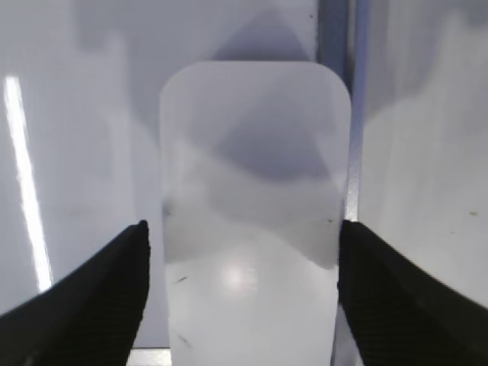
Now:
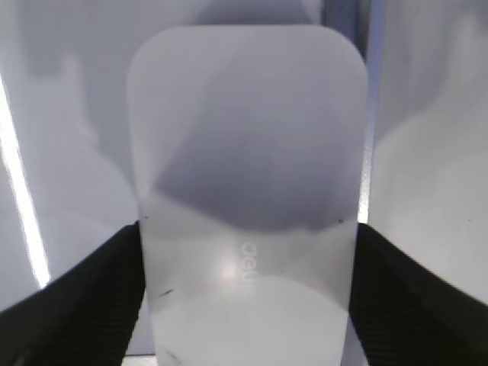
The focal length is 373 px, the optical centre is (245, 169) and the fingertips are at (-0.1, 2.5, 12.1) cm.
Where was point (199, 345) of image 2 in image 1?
[207, 329]
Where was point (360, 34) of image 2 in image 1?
[347, 69]
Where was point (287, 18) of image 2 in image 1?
[287, 54]
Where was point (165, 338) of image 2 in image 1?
[177, 323]
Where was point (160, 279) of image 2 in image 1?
[176, 267]
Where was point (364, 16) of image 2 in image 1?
[351, 55]
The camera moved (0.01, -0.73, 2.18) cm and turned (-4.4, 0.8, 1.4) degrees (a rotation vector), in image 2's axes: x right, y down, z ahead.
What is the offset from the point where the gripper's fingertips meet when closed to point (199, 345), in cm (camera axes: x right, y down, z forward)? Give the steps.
In image 1: (207, 329)
Lens distortion: small
Without the rotation = (207, 329) rotated by (4.4, -0.8, -1.4) degrees = (206, 297)
Parallax in y = 297 − 345 = -48 px
Pixels from centre = 297 − 169 = 128 px
Depth = (focal length × move down − pixels from centre × move ahead) ÷ parallax = (373 × (-0.73) − 128 × 2.18) ÷ (-48) = (-272.29 − 279.04) ÷ (-48) = -551.33 ÷ (-48) = 11.5 cm
Right of the camera = (x − centre x) × depth ÷ focal length = (199 − 245) × 11.5 ÷ 373 = -1.4 cm
Down from the camera = (y − centre y) × depth ÷ focal length = (345 − 169) × 11.5 ÷ 373 = 5.4 cm
From the fingertips = (right, down, depth) − fingertips = (-1.4, 5.4, 11.5) − (-0.1, 2.5, 12.1) = (-1.3, 2.9, -0.6) cm
Between the fingers? no
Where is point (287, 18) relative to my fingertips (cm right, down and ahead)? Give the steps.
In image 1: (287, 54)
Lens distortion: small
Without the rotation = (287, 54) rotated by (4.4, -0.8, -1.4) degrees = (280, 21)
Parallax in x = 280 − 287 = -7 px, too small to triangulate
Depth ≈ 11.5 cm
Right of the camera = (x − centre x) × depth ÷ focal length = (287 − 245) × 11.5 ÷ 373 = 1.3 cm
Down from the camera = (y − centre y) × depth ÷ focal length = (18 − 169) × 11.5 ÷ 373 = -4.7 cm
From the fingertips = (right, down, depth) − fingertips = (1.3, -4.7, 11.5) − (-0.1, 2.5, 12.1) = (1.4, -7.2, -0.6) cm
Between the fingers? no
